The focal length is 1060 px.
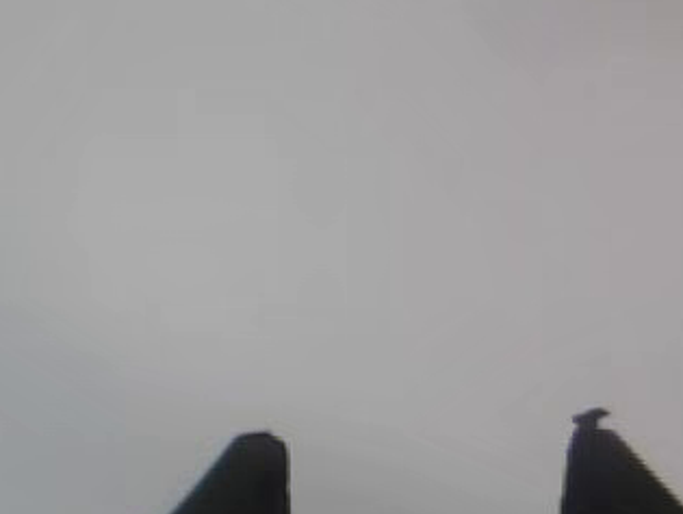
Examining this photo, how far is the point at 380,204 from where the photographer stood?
336 millimetres

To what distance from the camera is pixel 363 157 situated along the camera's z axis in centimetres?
33.9

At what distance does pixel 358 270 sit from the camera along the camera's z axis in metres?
0.333

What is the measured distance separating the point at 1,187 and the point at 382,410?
136 mm

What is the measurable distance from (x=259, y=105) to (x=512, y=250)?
0.093 metres

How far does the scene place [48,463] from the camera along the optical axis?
1.063ft

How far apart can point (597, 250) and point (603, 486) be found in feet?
0.791

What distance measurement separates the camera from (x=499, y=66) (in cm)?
34.4

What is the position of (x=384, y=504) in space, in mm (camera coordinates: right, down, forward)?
(13, 74, 323)

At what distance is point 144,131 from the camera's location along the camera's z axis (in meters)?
0.339

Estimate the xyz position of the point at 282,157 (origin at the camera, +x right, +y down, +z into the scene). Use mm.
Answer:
(-18, -32, 338)

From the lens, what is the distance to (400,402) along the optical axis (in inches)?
12.89

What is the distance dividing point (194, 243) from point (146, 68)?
5.9 cm

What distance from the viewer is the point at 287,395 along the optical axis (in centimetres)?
32.7

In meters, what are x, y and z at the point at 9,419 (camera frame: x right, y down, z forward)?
(-0.098, 0.048, 0.325)

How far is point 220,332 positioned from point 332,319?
0.113 feet

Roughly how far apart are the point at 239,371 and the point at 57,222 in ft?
0.238

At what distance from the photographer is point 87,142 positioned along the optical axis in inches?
13.30
